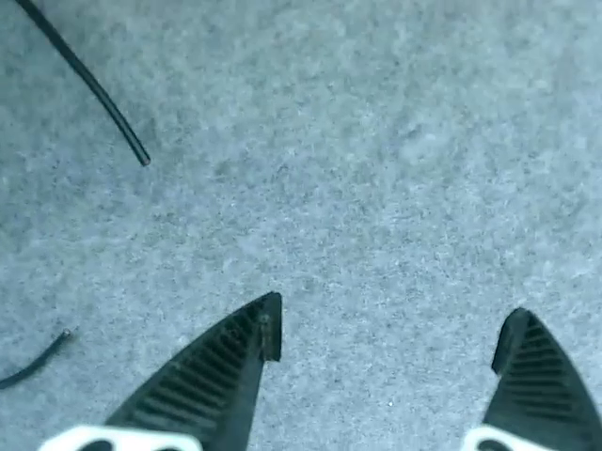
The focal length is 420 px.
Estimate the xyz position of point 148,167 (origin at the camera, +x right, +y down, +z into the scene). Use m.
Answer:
(-0.076, -0.027, 0.195)

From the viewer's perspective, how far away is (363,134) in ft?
0.622

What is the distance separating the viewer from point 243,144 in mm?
191

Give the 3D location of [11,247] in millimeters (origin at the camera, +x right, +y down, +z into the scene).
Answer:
(-147, 11, 207)

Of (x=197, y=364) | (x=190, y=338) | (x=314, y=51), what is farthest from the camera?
(x=190, y=338)

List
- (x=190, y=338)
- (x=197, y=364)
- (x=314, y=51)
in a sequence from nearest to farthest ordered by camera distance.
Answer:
1. (x=197, y=364)
2. (x=314, y=51)
3. (x=190, y=338)

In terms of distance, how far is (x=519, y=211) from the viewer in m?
0.195

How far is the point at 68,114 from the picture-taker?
0.621ft

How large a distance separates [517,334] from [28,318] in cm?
22.8

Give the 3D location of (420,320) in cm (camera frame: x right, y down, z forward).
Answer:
(5.4, 4.8, 21.3)

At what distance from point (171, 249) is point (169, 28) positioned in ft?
0.324

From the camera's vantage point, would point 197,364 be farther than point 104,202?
No

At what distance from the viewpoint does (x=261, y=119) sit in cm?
18.8

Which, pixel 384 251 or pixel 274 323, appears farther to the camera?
pixel 384 251

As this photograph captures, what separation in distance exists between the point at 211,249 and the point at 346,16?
0.396 feet

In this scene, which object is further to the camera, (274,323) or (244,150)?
(244,150)

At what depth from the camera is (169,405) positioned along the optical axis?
0.283 feet

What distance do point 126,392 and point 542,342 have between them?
0.212m

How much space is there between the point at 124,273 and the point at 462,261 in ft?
0.539

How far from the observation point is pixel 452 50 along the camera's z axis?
18.0 cm

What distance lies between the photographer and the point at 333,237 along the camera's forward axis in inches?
7.95

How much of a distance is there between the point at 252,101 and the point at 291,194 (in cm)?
4.4

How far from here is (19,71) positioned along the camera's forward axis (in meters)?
0.186
